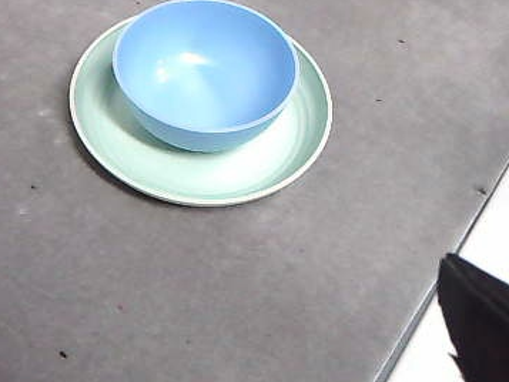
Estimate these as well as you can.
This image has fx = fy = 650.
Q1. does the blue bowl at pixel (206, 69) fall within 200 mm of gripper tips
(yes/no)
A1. No.

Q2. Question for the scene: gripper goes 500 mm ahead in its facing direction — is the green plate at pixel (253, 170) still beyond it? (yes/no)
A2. No.

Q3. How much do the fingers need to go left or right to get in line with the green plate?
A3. Right: 36 mm.

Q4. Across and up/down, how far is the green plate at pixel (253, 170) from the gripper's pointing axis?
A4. Right: 36 mm, down: 130 mm.

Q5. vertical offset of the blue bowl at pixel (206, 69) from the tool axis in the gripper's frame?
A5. Down: 75 mm.

